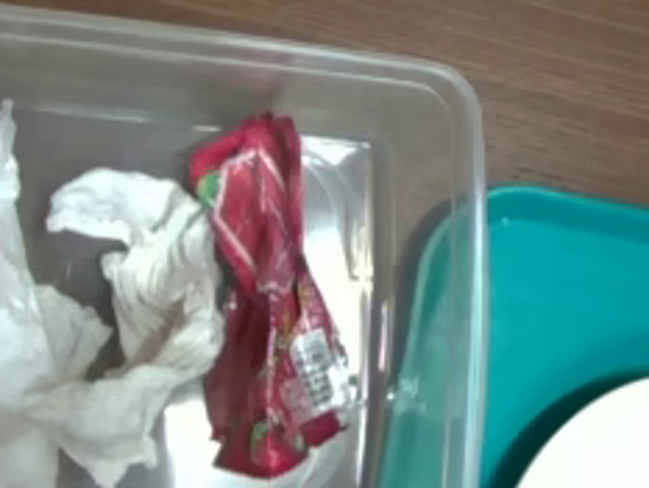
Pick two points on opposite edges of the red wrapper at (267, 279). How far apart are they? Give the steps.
Real size ≈ 13.5 cm
Edge pixels: (253, 116), (285, 472)
Size in pixels = √((285 - 253)² + (472 - 116)²) = 357 px
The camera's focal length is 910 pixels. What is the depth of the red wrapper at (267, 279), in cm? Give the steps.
Distance from the camera = focal length · real size / size in pixels = 910 · 13.5 / 357 = 34.4 cm
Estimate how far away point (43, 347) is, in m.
0.324
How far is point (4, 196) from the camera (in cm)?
32.2
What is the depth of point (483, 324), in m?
0.305
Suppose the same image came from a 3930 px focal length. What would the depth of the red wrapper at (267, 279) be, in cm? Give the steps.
Distance from the camera = focal length · real size / size in pixels = 3930 · 13.5 / 357 = 148.6 cm
